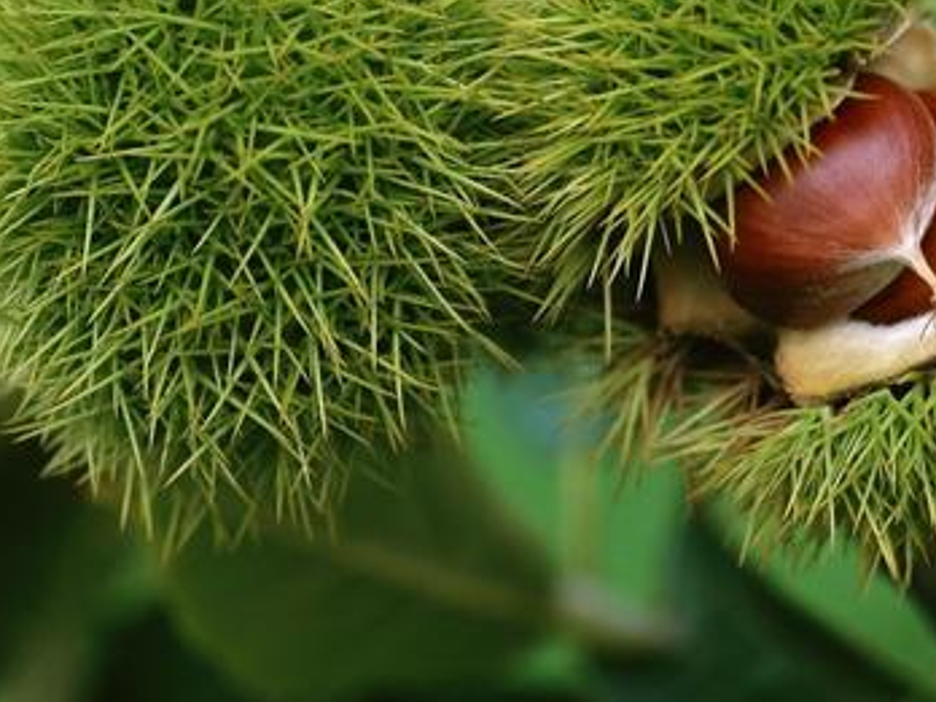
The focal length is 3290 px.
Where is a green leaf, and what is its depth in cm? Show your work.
Location: (372, 590)
Edge pixels: (181, 628), (544, 558)
Size in pixels = √((544 - 181)² + (628 - 558)²) = 370 px
Real size ≈ 4.6 cm
Depth = focal length × real size / size in pixels = 3290 × 4.6 / 370 = 40.9 cm
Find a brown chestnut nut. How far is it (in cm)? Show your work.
Location: (837, 211)
Edge pixels: (754, 313), (926, 108)
Size in pixels = √((926 - 754)² + (313 - 108)²) = 268 px
Real size ≈ 2.6 cm
Depth = focal length × real size / size in pixels = 3290 × 2.6 / 268 = 31.9 cm
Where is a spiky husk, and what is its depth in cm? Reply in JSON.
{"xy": [219, 168], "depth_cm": 30.8}
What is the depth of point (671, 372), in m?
0.328
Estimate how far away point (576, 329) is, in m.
0.332
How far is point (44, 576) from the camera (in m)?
0.455
